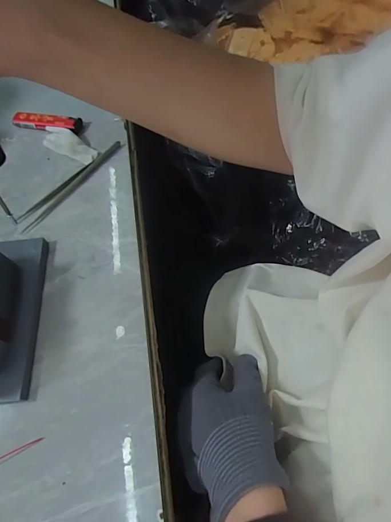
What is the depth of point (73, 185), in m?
0.338
